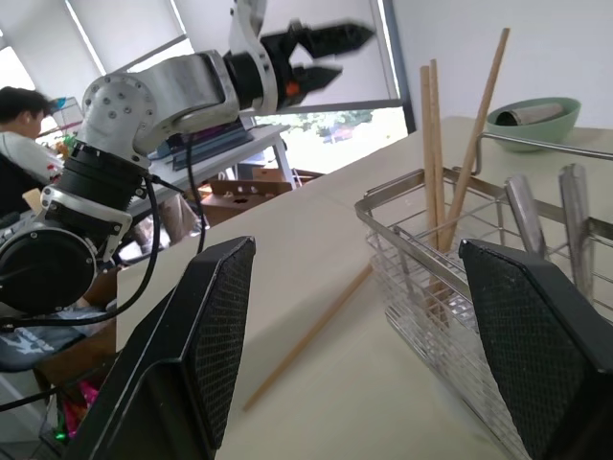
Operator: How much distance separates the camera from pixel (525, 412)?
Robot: It's about 7.1cm away.
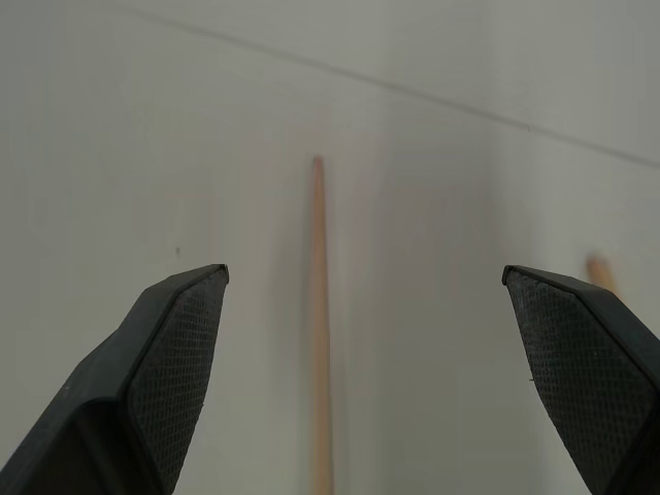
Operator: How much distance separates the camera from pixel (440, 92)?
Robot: It's about 22.9cm away.
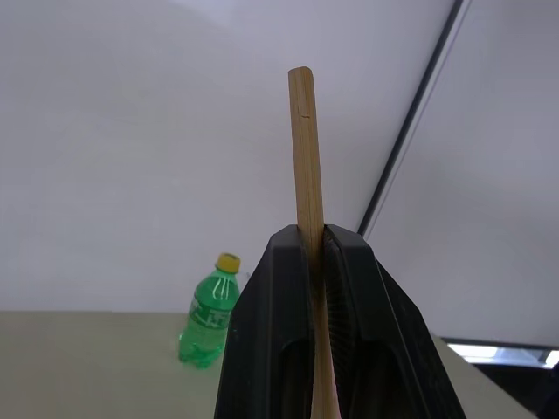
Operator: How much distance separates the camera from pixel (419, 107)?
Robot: It's about 71.1cm away.
